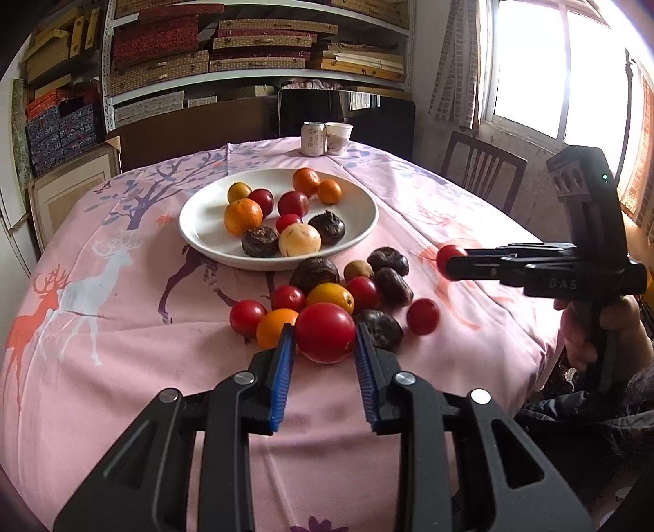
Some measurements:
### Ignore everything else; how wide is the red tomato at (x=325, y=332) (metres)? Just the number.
0.028

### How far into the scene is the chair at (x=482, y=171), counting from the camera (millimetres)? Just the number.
823

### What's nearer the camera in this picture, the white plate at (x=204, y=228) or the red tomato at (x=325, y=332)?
red tomato

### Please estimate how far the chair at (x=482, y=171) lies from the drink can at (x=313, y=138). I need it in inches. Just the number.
28.4

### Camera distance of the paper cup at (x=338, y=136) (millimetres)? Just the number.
595

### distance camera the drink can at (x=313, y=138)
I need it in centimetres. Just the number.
58.6

